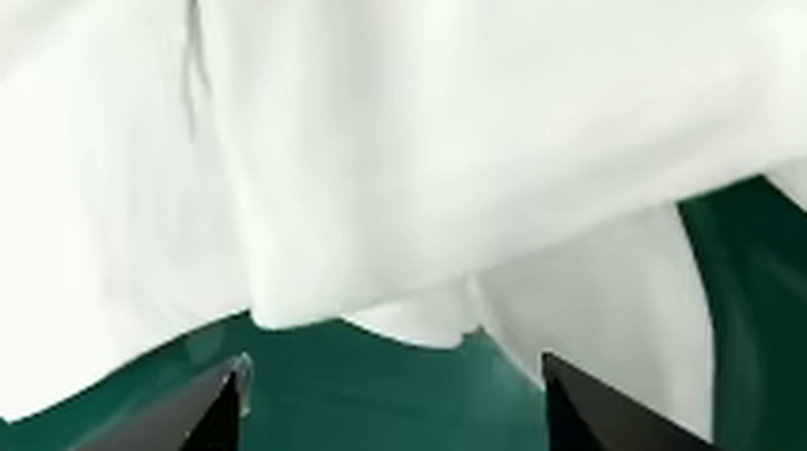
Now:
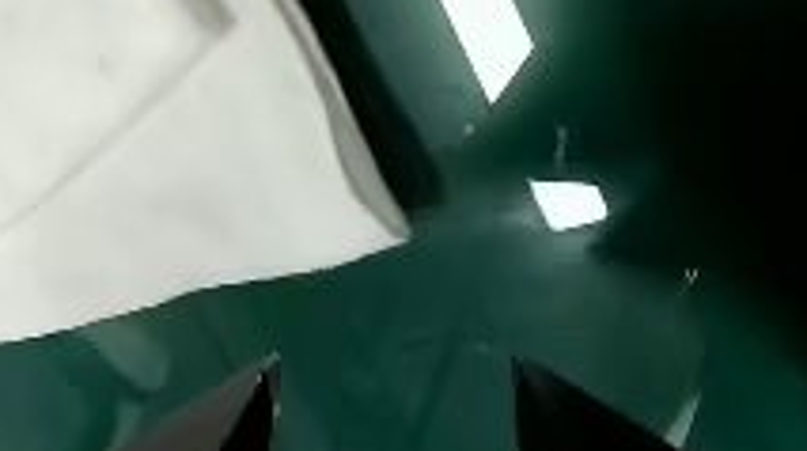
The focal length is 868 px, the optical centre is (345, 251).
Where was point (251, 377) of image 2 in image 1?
on the gripper
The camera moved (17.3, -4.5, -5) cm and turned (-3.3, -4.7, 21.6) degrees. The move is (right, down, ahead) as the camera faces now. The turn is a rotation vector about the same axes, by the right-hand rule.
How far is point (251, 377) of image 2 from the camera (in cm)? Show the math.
In image 1: it moves with the camera, so can't triangulate
Depth ≈ 15.5 cm
